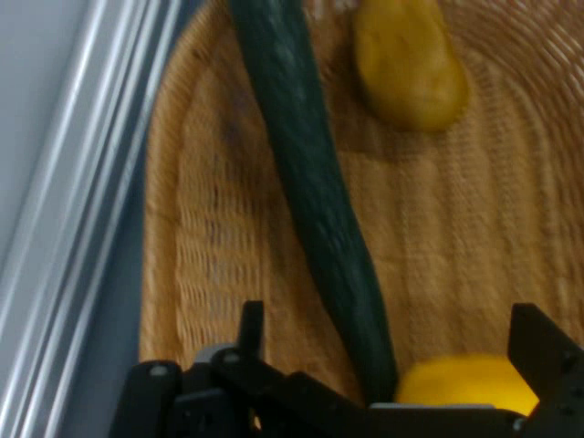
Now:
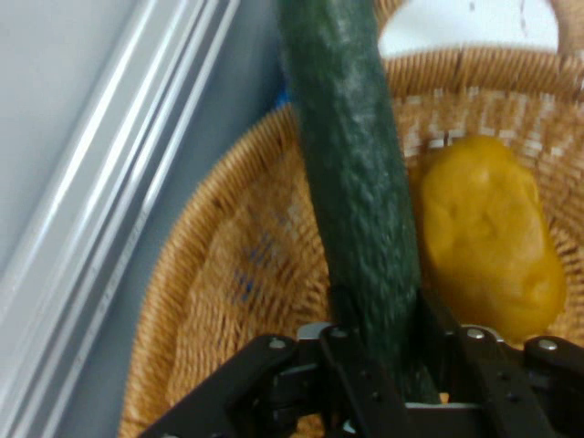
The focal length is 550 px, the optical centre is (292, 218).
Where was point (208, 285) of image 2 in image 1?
[197, 121]
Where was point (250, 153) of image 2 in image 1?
[216, 10]
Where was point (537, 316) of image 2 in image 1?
[441, 110]
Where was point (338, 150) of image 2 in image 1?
out of view
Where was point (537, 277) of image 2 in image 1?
[439, 79]
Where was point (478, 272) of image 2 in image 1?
[396, 81]
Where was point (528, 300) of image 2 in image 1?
[433, 98]
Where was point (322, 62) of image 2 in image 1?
out of view
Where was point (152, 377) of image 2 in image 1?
[161, 185]
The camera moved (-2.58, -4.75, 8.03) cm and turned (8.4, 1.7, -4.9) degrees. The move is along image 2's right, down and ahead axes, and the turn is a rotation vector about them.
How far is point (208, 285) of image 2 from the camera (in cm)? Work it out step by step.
Match in image 1: (197, 121)
Lens distortion: small
Without the rotation = (197, 121) rotated by (-8.4, -1.7, 4.9) degrees = (187, 194)
Shift in y = 194 − 285 = -91 px
Pixels from centre = 194 − 218 = -24 px
Depth = (focal length × move down − pixels from centre × move ahead) ÷ shift = (550 × (-4.75) − (-24) × 8.03) ÷ (-91) = (-2612.5 − (-192.72)) ÷ (-91) = -2419.78 ÷ (-91) = 26.6 cm
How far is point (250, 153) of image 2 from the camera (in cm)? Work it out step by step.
Match in image 1: (216, 10)
Lens distortion: small
Without the rotation = (216, 10) rotated by (-8.4, -1.7, 4.9) degrees = (217, 91)
Shift in y = 91 − 153 = -62 px
Pixels from centre = 91 − 218 = -127 px
Depth = (focal length × move down − pixels from centre × move ahead) ÷ shift = (550 × (-4.75) − (-127) × 8.03) ÷ (-62) = (-2612.5 − (-1019.81)) ÷ (-62) = -1592.69 ÷ (-62) = 25.7 cm
